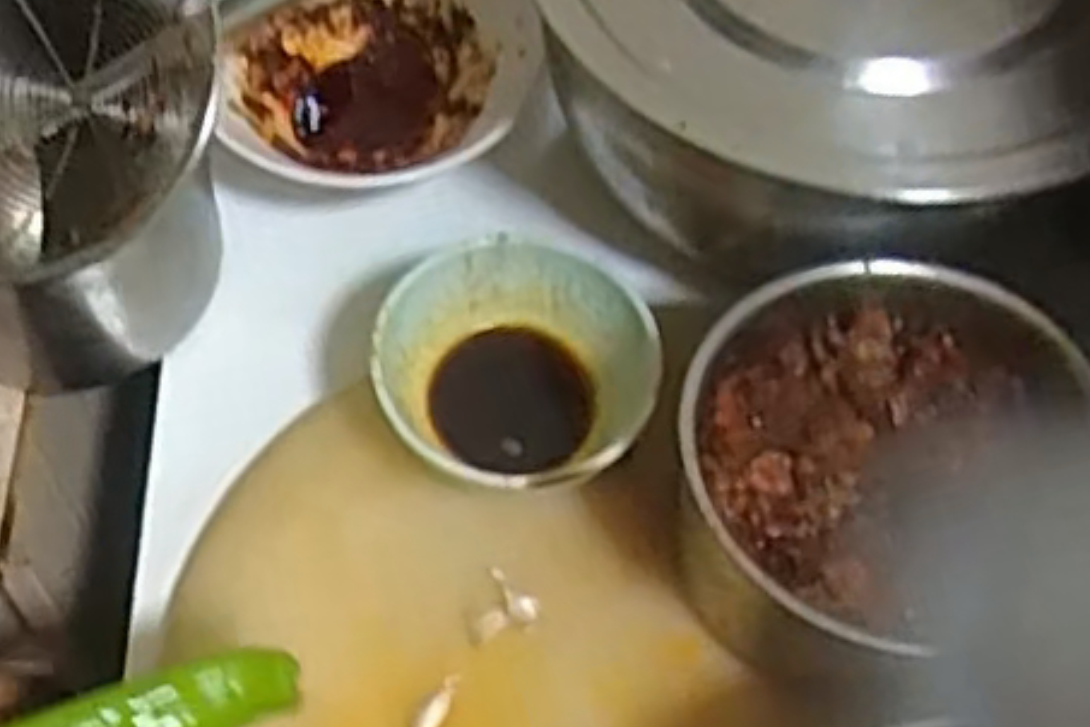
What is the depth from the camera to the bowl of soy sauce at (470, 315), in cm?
61.2
